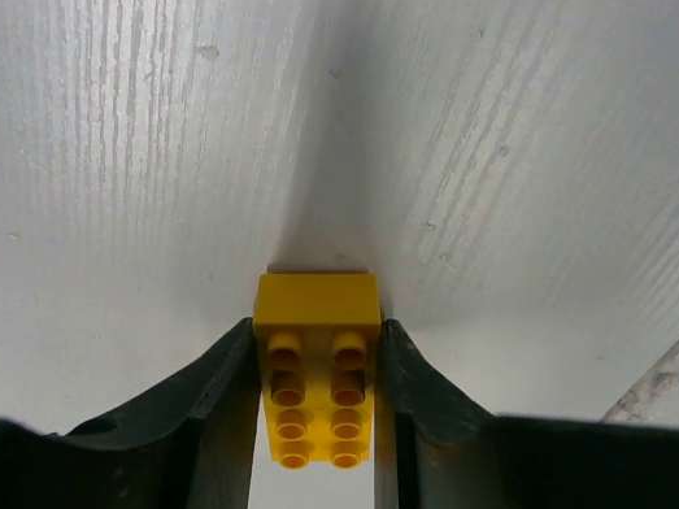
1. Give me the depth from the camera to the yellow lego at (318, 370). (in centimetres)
13.3 cm
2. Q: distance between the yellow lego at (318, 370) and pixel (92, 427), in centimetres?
6.9 cm
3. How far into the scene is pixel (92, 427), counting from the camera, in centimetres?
7.2 cm
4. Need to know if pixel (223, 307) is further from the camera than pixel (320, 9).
yes
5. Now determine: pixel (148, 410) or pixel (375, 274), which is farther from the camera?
pixel (375, 274)
